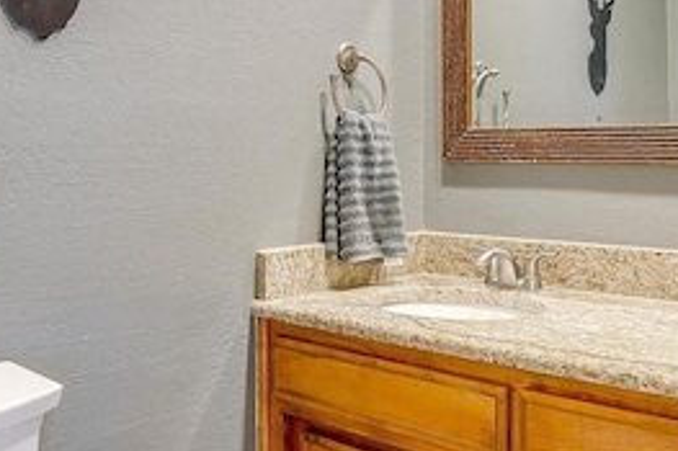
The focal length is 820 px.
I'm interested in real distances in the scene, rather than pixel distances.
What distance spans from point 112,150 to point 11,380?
1.49ft

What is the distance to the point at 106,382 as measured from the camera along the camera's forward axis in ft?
5.31

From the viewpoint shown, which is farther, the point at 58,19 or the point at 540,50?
the point at 540,50

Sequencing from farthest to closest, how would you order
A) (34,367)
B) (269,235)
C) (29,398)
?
(269,235) → (34,367) → (29,398)

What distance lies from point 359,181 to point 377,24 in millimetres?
436

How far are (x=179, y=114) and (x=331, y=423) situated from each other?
70cm

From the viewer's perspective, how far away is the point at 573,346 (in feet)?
4.33

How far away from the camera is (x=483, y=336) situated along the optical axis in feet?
4.64

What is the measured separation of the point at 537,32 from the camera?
195 centimetres

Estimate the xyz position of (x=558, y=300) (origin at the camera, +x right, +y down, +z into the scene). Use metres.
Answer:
(0.49, 0.16, 1.79)

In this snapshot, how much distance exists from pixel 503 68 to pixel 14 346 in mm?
1255

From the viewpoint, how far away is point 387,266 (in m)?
2.11

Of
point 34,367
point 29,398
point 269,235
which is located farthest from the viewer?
point 269,235

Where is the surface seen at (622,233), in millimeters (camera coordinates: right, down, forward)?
(646, 16, 1801)

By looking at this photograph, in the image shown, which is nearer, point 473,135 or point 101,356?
point 101,356

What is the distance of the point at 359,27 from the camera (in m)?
2.01

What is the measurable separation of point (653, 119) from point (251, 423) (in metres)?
1.11

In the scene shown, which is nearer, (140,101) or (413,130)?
(140,101)

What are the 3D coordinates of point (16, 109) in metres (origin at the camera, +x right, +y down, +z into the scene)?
(-0.55, -0.20, 1.46)

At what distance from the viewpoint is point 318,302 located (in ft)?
5.90

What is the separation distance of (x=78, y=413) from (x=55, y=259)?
0.29m

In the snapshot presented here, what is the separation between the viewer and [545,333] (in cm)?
142

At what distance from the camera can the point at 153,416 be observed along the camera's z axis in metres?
1.69
